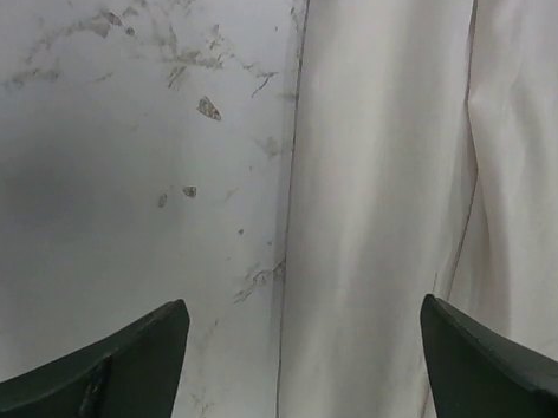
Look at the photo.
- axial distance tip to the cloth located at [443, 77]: 16.1 centimeters.
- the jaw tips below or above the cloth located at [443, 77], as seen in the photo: Below.
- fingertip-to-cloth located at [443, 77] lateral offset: Right by 7.9 centimeters.
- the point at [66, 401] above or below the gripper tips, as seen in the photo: Below.
